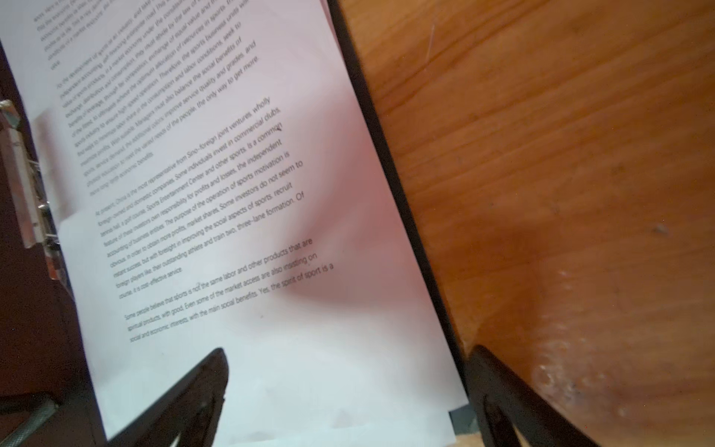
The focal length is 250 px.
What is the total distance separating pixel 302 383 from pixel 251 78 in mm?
137

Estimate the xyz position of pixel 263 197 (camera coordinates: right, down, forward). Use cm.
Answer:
(-4.1, -0.8, 12.0)

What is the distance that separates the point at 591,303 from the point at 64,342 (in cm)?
31.1

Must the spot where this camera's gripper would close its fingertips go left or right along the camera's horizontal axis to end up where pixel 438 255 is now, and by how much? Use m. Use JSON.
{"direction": "right", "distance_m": 0.037}

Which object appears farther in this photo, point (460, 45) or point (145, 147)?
point (145, 147)

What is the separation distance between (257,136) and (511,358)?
0.137 meters

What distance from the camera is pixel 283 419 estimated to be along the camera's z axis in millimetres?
123

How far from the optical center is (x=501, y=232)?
0.304ft

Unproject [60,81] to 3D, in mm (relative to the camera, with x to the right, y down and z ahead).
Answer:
(-189, -83, 164)

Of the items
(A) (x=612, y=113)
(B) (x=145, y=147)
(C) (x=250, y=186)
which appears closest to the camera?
(A) (x=612, y=113)

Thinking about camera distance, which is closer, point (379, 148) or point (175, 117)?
point (379, 148)

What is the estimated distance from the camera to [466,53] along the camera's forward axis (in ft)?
0.307

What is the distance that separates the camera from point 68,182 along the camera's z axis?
16.5cm

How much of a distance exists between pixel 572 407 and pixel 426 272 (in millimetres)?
65

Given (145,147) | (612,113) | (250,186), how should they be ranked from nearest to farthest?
(612,113)
(250,186)
(145,147)

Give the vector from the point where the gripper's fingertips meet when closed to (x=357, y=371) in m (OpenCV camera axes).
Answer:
(0.005, 0.013, 0.015)

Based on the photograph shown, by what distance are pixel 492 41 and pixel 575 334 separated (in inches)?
4.00

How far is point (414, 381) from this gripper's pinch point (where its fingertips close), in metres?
0.032

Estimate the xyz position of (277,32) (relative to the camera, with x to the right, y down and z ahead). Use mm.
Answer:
(-32, -78, 114)

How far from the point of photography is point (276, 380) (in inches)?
4.85

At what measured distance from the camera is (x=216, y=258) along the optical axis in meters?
0.131

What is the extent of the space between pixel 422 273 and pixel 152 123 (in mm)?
162

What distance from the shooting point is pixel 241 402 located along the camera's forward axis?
13.1cm

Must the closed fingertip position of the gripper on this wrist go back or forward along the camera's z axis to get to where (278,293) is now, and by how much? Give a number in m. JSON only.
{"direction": "forward", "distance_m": 0.026}

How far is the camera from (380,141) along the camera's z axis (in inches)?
4.08

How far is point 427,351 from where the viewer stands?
0.328 feet
